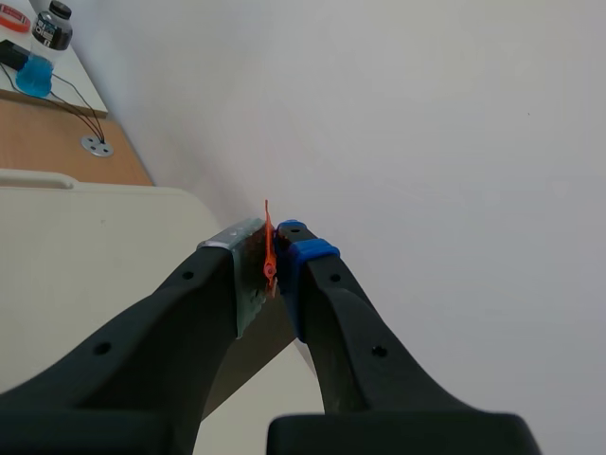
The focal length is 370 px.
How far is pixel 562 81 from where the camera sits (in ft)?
1.592

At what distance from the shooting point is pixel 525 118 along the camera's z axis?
512 millimetres

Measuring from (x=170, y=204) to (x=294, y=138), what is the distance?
263 millimetres

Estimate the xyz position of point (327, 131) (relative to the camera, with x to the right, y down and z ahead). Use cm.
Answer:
(3.3, -17.2, 67.9)

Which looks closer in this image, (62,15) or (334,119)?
(334,119)

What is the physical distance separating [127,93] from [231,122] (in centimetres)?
39.9

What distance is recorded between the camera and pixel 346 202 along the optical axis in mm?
670

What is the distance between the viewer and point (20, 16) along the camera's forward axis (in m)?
1.010

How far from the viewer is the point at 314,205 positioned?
0.704 metres

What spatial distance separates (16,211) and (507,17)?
0.679 m

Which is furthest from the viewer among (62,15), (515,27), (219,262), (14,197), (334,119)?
(62,15)

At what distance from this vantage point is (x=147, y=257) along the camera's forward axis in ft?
1.656

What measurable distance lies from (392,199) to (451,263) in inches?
5.50

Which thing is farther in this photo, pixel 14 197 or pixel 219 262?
pixel 14 197

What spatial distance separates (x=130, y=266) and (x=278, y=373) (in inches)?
9.65

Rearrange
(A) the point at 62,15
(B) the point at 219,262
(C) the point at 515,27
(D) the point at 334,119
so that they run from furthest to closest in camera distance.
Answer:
1. (A) the point at 62,15
2. (D) the point at 334,119
3. (C) the point at 515,27
4. (B) the point at 219,262

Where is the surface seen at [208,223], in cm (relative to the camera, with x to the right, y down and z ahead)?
(-17.2, -0.4, 63.8)

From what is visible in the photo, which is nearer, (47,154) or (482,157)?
(482,157)

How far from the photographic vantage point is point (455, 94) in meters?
0.556

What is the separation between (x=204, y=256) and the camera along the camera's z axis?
0.099 metres

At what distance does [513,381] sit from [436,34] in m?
0.536

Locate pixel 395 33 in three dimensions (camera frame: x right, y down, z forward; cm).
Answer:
(14.0, -31.1, 59.7)

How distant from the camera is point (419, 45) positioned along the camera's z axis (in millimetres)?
578
